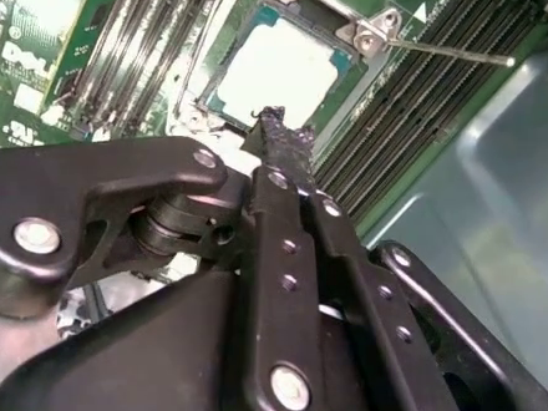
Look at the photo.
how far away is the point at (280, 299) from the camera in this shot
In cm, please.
7.8

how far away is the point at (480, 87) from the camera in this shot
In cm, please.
22.8

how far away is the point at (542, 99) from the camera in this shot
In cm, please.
21.5

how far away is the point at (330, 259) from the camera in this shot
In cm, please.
10.9

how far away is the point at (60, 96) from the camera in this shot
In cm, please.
20.4

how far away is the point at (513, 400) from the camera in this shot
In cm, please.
9.4

